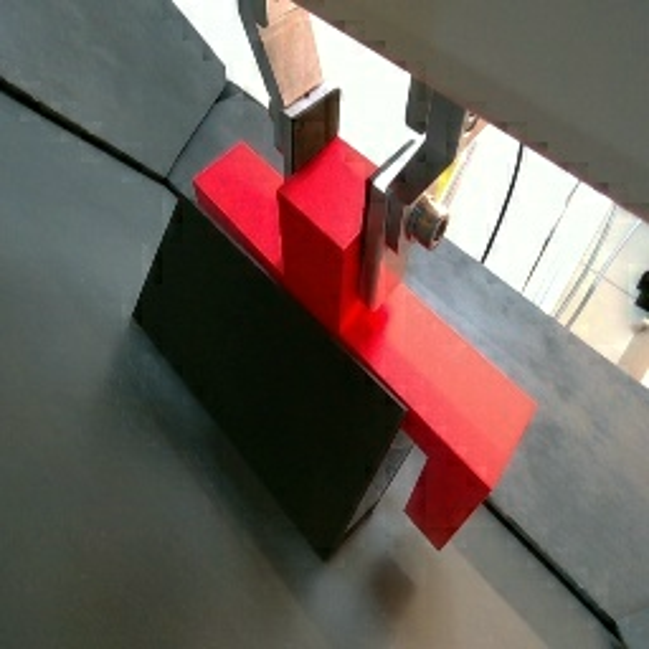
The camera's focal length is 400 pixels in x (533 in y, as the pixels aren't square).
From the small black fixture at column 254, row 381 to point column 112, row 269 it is 107 mm.
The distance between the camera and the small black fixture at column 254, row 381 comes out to 152 mm.
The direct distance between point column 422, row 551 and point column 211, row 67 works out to 593 mm.
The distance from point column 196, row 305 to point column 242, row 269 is 25 mm.
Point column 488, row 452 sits 127 mm from the camera.
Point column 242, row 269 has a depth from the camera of 158 mm.
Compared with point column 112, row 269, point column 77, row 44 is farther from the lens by 189 mm.
